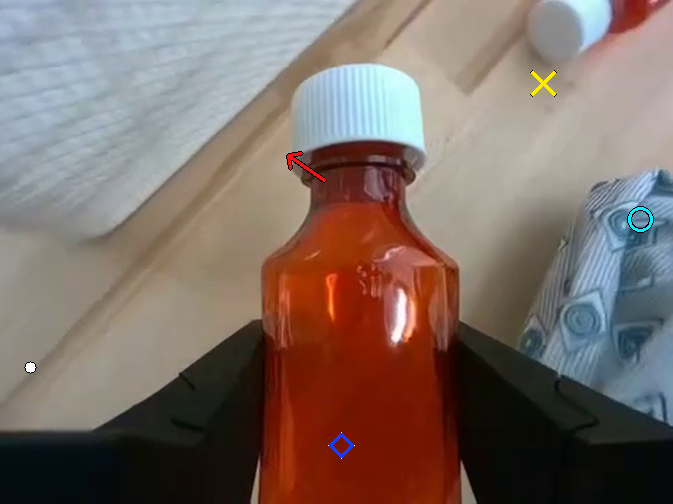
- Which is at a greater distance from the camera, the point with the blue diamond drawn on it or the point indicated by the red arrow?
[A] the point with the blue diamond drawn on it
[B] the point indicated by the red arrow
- B
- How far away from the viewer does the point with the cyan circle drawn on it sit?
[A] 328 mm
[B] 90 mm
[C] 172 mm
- C
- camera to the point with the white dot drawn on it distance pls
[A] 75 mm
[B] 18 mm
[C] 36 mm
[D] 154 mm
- D
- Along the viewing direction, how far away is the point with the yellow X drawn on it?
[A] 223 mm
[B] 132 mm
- A
